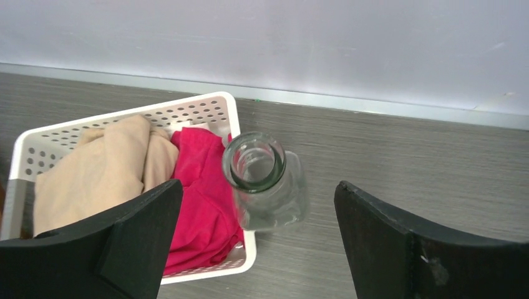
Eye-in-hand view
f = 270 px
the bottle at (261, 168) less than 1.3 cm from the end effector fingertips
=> no
